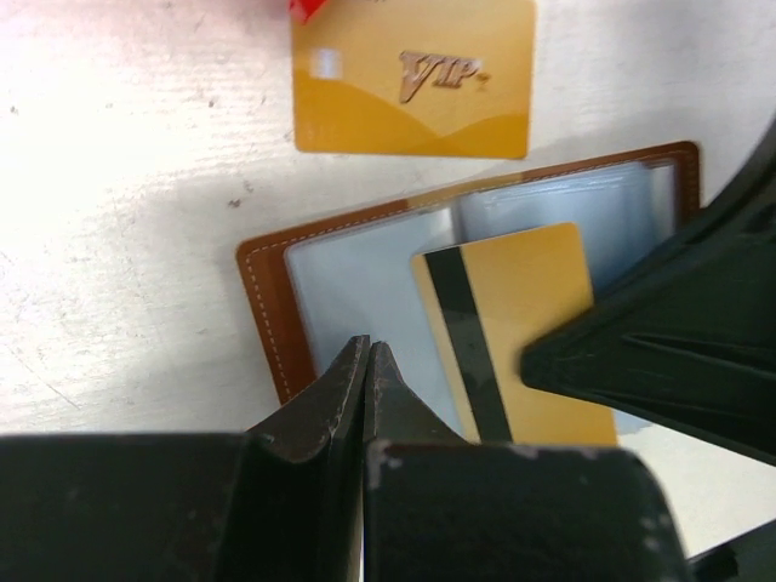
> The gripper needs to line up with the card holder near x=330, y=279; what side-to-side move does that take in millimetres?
13 to the left
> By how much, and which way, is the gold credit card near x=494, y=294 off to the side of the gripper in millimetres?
41 to the right
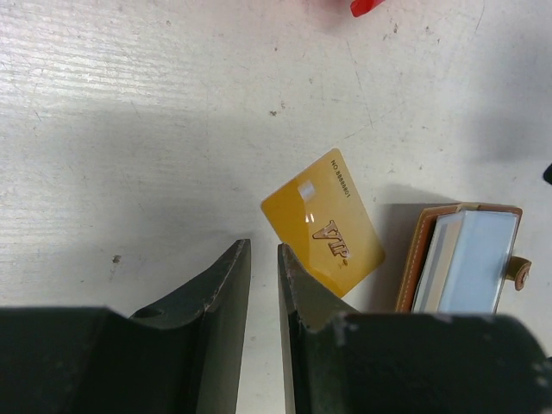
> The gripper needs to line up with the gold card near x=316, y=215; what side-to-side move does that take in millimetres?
28 to the right
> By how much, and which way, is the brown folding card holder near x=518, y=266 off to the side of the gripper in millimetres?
196 to the right
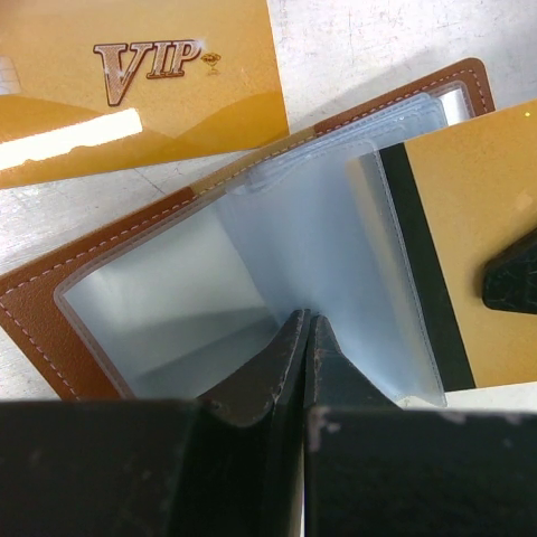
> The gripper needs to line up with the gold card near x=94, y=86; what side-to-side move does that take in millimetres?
56 to the left
